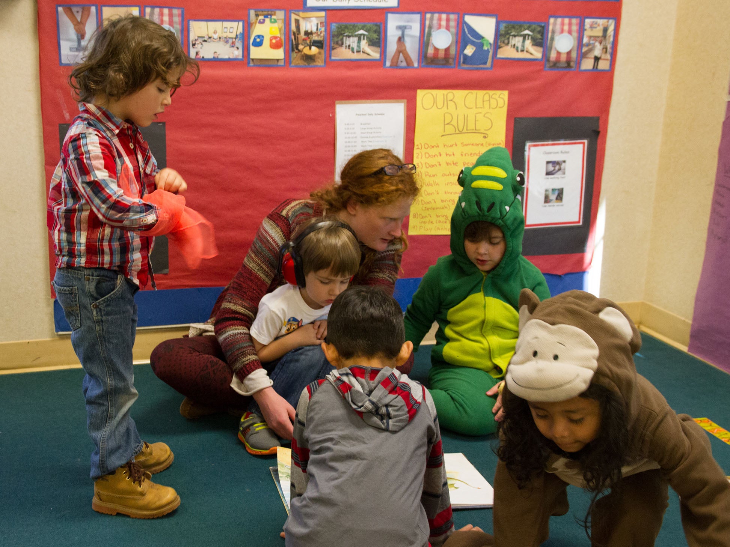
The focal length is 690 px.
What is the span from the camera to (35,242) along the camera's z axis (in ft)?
7.81

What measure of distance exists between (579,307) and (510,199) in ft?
3.06

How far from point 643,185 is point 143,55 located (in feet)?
7.34

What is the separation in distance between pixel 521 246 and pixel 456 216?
222 millimetres

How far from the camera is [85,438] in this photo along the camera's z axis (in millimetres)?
2037

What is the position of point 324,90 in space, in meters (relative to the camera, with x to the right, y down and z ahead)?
(-0.15, -0.66, 2.50)

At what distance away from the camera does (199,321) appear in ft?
8.48

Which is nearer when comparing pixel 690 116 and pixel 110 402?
pixel 110 402

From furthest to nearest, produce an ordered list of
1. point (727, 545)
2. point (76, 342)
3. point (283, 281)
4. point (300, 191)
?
point (300, 191) → point (283, 281) → point (76, 342) → point (727, 545)

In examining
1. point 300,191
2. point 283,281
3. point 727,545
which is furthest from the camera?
point 300,191

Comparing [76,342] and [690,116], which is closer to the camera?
[76,342]

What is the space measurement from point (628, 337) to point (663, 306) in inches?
79.6

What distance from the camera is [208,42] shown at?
2.34 meters

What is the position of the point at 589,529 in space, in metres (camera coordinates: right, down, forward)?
(0.54, 0.62, 1.68)

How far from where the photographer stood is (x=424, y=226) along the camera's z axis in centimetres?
273

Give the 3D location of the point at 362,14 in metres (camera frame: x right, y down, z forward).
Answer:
(-0.01, -0.92, 2.46)

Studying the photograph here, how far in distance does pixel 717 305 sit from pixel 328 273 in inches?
66.3

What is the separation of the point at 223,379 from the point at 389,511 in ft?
3.19

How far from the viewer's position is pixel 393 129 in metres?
2.60

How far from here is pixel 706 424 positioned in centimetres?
221

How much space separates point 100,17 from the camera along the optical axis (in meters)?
2.22

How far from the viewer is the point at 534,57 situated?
2.68 meters

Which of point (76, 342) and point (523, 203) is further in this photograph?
point (523, 203)
